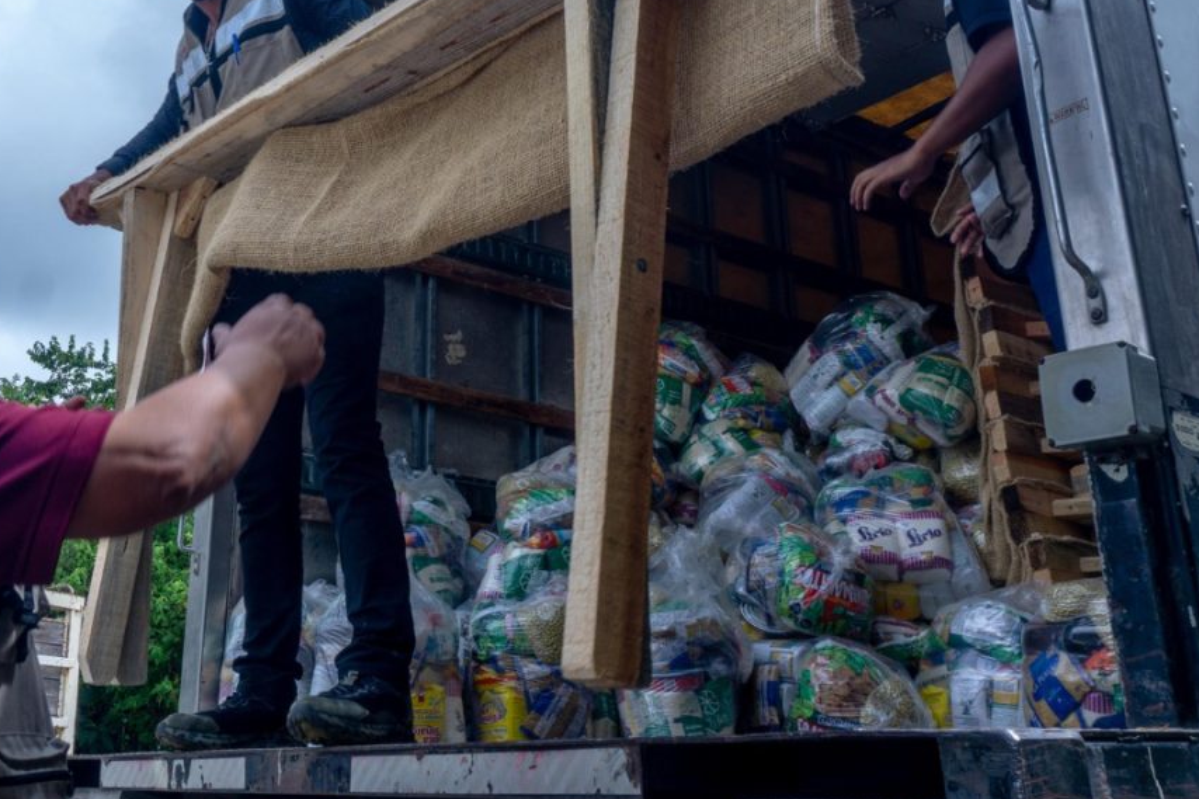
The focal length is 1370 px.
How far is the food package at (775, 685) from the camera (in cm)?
323.2
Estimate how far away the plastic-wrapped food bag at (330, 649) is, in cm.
361.1
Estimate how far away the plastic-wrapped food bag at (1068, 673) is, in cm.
249.8
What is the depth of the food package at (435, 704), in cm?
344.5
